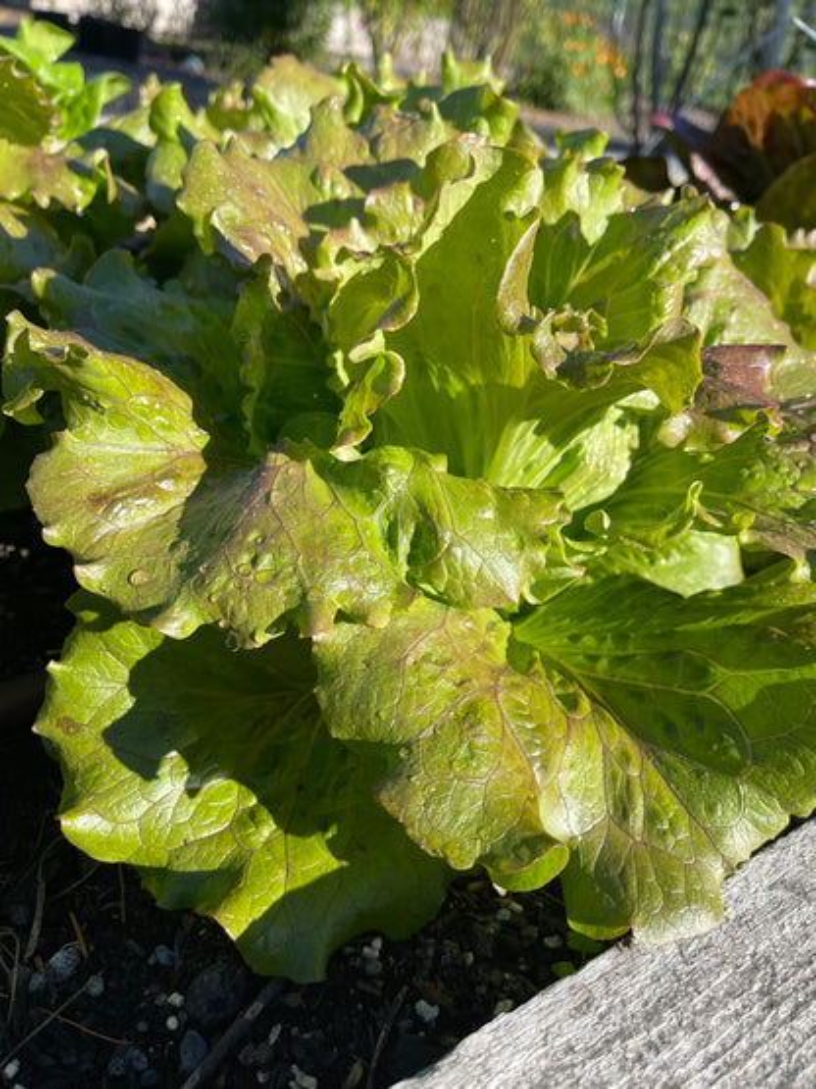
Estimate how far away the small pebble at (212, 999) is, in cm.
30.6
